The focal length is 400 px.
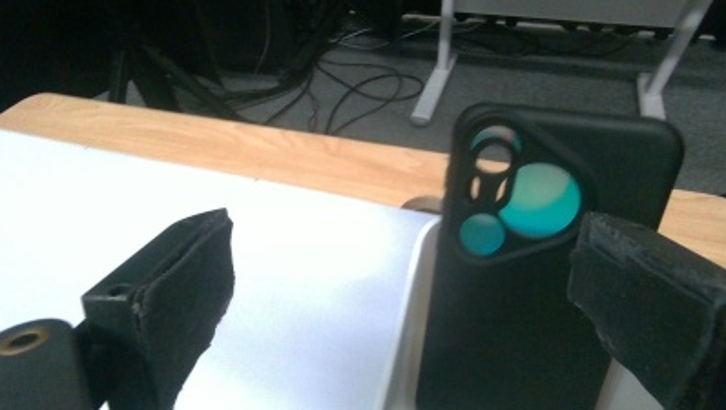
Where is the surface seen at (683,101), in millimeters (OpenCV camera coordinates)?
(1163, -378, 1441)

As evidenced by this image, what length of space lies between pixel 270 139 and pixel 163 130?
132 mm

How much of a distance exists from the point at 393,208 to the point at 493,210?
16.2 cm

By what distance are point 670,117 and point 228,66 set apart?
1.632 m

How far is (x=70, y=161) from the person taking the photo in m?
0.389

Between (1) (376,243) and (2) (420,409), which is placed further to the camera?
(1) (376,243)

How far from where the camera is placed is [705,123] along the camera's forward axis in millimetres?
1355

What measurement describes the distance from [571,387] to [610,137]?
0.364 feet

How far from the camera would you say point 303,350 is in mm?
243

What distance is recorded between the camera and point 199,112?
5.069ft

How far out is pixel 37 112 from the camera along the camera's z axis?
491 millimetres

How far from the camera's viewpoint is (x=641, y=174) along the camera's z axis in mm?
143

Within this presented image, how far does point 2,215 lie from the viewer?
341mm

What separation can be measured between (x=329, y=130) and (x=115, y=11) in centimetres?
76.2

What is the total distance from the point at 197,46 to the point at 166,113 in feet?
3.483

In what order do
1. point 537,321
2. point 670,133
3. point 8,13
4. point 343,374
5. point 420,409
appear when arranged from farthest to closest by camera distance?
1. point 8,13
2. point 343,374
3. point 420,409
4. point 537,321
5. point 670,133

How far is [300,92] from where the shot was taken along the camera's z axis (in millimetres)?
1636

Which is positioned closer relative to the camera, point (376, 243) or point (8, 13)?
point (376, 243)

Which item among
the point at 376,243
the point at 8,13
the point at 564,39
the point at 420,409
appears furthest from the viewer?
the point at 564,39

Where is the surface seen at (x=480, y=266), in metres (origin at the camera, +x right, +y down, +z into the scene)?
(0.050, 0.026, 0.168)

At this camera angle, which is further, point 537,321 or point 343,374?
point 343,374

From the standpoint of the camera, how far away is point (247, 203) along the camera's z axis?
333 mm

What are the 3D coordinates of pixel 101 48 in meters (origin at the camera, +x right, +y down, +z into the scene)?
(-0.904, -0.541, 1.356)
